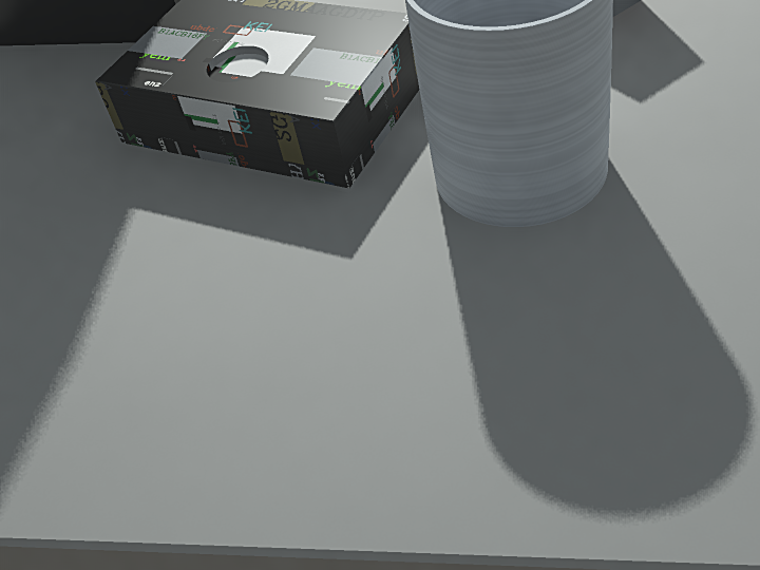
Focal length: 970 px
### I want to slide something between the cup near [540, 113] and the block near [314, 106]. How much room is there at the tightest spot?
29 millimeters.

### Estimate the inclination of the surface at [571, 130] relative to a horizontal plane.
89°.

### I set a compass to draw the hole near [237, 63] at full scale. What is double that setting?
28 millimeters.

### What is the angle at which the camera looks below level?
45°.

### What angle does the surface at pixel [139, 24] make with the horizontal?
90°.

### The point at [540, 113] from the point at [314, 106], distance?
101 millimeters.

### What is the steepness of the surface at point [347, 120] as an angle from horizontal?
90°.

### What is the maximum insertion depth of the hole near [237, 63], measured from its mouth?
4 millimeters.

